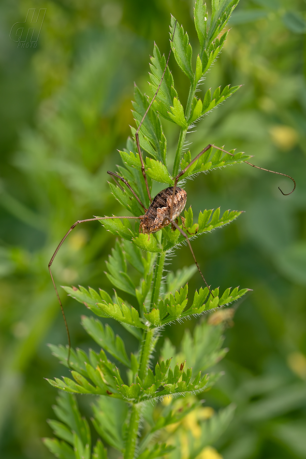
How far do you reckon the serrated green leaf at <182, 49> is from the daddy longlegs spider at <156, 206> (centimeters)? Answer: The real-world distance between the serrated green leaf at <182, 49> and the daddy longlegs spider at <156, 206> is approximately 2.3 cm.
distance camera the serrated green leaf at <182, 49>
Report lengths in centimeters. Answer: From the viewpoint of this photo, the serrated green leaf at <182, 49> is 8.7 cm away.
The point at <198, 107> and the point at <89, 386>: distance (centimeters)? Answer: The vector from the point at <198, 107> to the point at <89, 386> has a length of 3.9 cm.
depth from camera for the daddy longlegs spider at <156, 206>
Report lengths in centimeters. Answer: The z-distance from the camera to the daddy longlegs spider at <156, 206> is 9.6 cm.
i need the depth for the point at <89, 386>
Report lengths in centimeters. Answer: From the lens, the point at <89, 386> is about 8.8 cm away.
From this vantage point, how far off is the point at <167, 306> (centimeters)? Answer: From the lens, the point at <167, 306> is about 8.4 cm away.
Range to the point at <198, 107> (centimeters)? Answer: From the viewpoint of this photo, the point at <198, 107> is 8.3 cm away.
